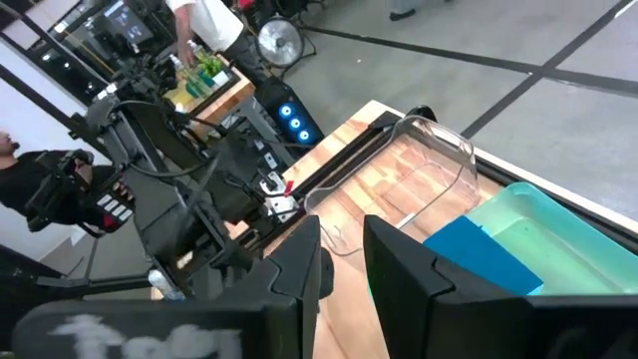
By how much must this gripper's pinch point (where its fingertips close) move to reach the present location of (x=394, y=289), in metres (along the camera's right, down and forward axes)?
(0.008, 0.008, -0.032)

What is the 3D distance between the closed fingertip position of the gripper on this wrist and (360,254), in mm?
475

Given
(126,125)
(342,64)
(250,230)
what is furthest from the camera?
(342,64)

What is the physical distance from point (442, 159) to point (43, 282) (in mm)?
743

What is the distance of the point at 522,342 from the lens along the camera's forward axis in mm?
37

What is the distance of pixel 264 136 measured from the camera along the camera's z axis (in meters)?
1.74

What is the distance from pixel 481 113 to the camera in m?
1.79

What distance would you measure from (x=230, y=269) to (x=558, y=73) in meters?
2.03

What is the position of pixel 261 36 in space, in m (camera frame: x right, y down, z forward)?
(-0.601, -1.504, 3.462)

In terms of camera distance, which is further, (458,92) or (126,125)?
(458,92)

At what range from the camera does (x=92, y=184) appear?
1.66 m

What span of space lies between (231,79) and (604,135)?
171.6 cm

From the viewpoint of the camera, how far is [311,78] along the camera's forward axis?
3.36 m

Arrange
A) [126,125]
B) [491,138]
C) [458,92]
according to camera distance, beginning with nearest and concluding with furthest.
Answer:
[126,125] → [491,138] → [458,92]

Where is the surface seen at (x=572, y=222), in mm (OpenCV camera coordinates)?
(301, 55, 378)

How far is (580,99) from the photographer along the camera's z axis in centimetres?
152.0

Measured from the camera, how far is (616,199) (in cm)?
116.6

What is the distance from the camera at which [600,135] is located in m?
1.35

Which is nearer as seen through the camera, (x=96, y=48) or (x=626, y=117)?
(x=626, y=117)

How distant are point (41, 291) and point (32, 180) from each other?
1.35m

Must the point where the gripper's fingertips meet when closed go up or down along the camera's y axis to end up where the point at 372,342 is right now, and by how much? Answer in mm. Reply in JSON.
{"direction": "down", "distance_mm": 216}

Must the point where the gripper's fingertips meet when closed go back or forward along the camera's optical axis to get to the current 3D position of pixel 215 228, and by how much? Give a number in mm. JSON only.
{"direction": "forward", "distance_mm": 249}

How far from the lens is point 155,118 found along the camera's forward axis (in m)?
0.49

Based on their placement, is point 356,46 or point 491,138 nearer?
point 491,138

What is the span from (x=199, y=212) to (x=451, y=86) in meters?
2.09

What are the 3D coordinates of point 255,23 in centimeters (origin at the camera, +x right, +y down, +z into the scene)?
(-70.5, -174.0, 366.2)

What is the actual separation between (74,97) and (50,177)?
2872 mm
